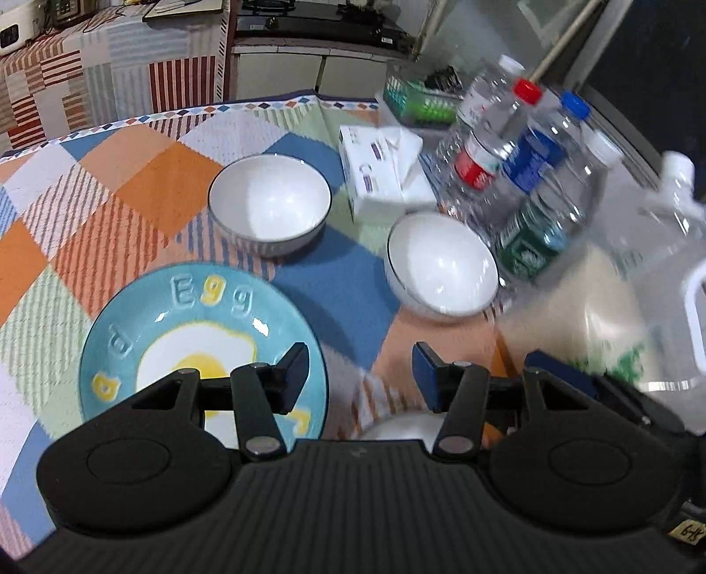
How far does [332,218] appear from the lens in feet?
1.204

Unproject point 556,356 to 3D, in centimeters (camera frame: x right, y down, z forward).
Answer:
(16.8, 7.0, 23.4)

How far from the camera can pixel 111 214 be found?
298mm

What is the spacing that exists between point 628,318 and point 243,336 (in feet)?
1.016

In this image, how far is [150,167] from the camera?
347mm

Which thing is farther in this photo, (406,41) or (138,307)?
(406,41)

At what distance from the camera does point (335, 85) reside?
1.167 meters

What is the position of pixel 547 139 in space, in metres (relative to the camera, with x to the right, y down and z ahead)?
(0.177, -0.124, 0.252)

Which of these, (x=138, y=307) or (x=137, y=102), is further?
(x=137, y=102)

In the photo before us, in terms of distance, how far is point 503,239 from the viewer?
12.01 inches

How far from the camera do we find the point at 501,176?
31.5 cm

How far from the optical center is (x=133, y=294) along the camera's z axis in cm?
22.1

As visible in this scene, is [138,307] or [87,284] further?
[87,284]

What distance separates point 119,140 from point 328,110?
338mm

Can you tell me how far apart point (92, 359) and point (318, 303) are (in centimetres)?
21.1

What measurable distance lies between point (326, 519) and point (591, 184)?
0.293 metres

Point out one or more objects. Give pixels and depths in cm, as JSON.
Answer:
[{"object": "worktop", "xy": [146, 176], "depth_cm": 33.9}, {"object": "white bowl", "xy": [270, 203], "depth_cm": 33.4}, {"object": "blue plate", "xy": [176, 318], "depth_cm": 24.0}, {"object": "tissue pack", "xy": [382, 170], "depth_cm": 35.0}]

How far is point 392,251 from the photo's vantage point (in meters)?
0.311
